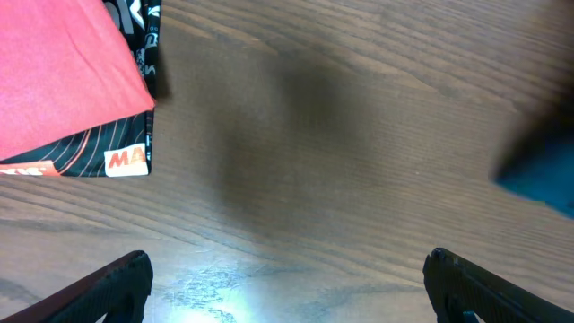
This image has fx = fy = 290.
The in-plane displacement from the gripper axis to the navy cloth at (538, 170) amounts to 9.5 inches to the right and 2.3 inches down.
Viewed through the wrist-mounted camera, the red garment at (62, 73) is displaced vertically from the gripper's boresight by 1.7 inches up.
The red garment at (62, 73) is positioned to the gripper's left.
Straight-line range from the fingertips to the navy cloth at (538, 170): 12.0 inches.
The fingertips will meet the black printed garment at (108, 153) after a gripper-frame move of 5.6 inches to the left, 0.9 inches down and 5.4 inches forward.
